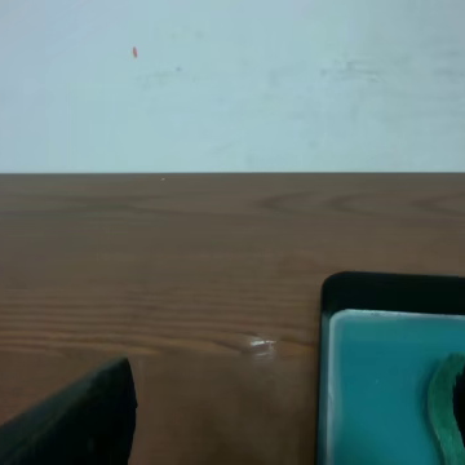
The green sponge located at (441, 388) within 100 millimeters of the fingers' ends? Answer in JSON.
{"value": false}
